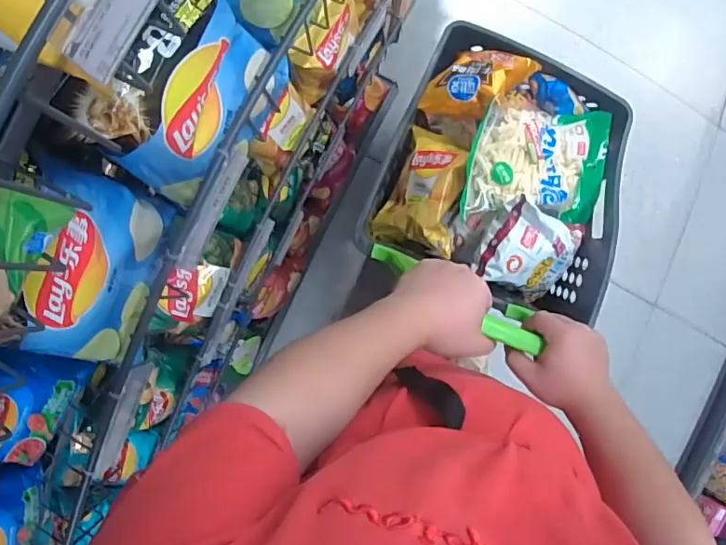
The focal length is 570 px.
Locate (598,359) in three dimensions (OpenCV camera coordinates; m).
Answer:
(0.246, 0.092, 0.562)

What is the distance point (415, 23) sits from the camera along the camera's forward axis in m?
1.39

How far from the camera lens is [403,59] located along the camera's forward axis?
1.37 metres

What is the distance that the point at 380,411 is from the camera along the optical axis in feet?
1.55

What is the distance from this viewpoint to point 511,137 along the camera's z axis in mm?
868

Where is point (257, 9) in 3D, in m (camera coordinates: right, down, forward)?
(-0.089, -0.212, 0.426)

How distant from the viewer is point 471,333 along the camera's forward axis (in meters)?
0.56

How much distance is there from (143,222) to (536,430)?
1.158ft

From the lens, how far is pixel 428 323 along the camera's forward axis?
52.9 centimetres

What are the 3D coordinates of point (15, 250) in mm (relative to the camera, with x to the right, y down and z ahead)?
(-148, -9, 210)

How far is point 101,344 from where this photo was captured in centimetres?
40.6

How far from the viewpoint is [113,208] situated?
0.38 m

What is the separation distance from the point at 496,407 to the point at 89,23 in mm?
405

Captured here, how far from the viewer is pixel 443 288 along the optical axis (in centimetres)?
54.1
